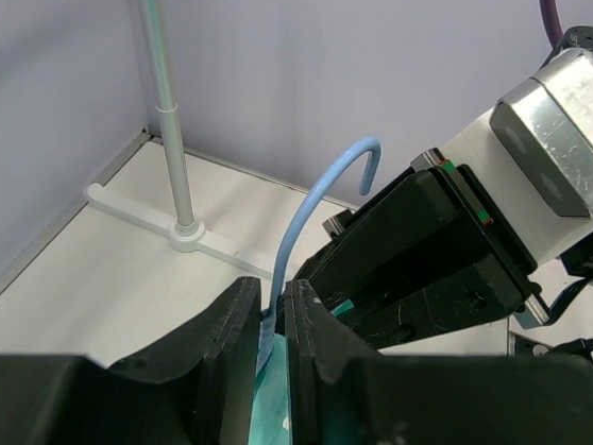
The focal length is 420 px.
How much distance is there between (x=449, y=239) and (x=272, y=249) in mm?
522

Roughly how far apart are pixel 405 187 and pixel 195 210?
1.935 feet

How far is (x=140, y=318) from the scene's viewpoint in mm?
569

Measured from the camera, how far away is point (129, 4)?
2.216ft

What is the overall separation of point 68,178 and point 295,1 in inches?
17.74

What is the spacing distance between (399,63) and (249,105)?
267 mm

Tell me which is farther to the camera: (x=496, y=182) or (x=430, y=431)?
(x=496, y=182)

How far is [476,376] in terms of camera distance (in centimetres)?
3.3

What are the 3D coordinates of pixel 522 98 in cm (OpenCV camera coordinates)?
(6.3, -3.5, 11.8)

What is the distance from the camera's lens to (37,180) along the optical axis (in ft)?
2.00

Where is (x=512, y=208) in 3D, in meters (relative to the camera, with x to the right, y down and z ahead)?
(0.080, -0.005, 0.156)

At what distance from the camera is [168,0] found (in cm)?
64.9

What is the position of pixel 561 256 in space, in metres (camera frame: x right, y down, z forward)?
(0.158, 0.020, 0.249)

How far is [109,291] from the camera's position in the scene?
0.59 metres

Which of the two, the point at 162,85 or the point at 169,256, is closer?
the point at 162,85

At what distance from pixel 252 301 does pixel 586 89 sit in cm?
10.8

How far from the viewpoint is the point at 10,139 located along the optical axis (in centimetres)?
54.2

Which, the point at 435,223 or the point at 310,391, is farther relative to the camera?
the point at 435,223

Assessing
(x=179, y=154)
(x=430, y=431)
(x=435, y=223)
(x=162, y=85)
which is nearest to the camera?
(x=430, y=431)

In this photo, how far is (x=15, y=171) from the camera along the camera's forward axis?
1.859 ft

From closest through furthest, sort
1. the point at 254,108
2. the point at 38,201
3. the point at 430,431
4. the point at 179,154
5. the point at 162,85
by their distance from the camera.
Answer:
the point at 430,431 < the point at 162,85 < the point at 179,154 < the point at 38,201 < the point at 254,108

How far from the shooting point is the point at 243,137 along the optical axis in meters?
0.79

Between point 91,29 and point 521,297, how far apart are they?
0.69 meters
